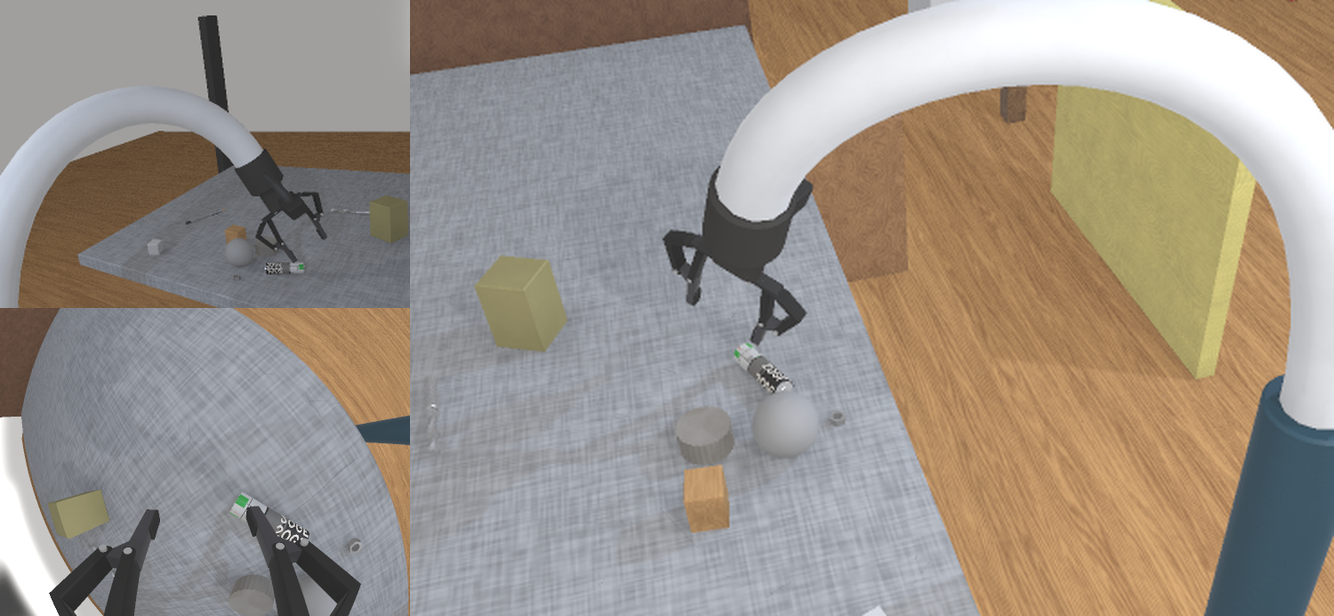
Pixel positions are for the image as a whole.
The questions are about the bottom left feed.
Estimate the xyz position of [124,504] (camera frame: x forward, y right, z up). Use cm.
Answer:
(21.7, -10.7, -5.6)

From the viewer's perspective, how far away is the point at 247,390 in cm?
14.1

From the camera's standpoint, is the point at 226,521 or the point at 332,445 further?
the point at 226,521

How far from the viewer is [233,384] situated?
145mm

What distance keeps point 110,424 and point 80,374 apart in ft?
0.49

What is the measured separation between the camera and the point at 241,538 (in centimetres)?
15.9

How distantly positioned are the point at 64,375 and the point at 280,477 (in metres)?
0.44

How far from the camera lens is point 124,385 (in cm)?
19.5

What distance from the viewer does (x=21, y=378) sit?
0.40m

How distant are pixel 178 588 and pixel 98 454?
226 millimetres

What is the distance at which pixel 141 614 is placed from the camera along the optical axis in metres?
0.26

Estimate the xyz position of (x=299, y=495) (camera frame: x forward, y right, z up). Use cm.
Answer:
(13.4, 8.1, -2.8)

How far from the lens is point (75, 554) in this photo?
0.34 meters

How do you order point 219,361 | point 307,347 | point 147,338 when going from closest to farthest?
1. point 219,361
2. point 147,338
3. point 307,347

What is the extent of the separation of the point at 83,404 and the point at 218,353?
0.766 ft

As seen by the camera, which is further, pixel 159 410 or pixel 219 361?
pixel 159 410

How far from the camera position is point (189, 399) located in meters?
0.16
